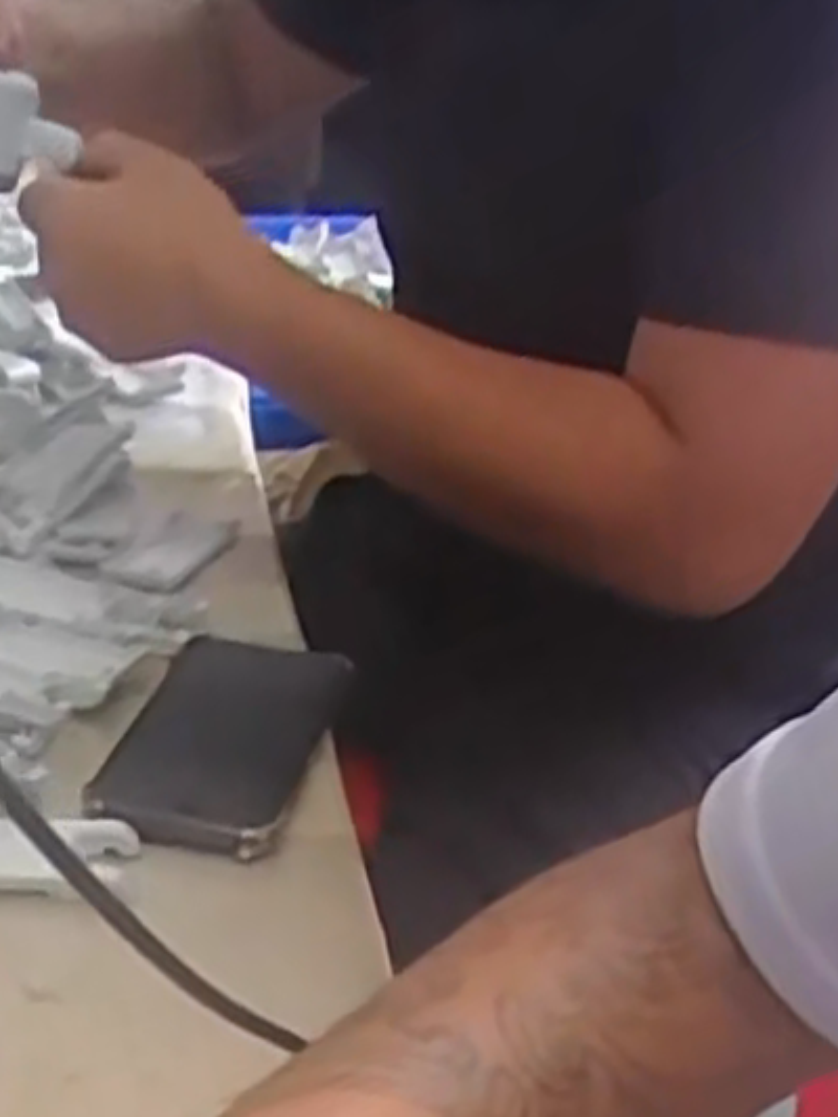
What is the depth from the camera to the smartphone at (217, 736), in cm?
66.0
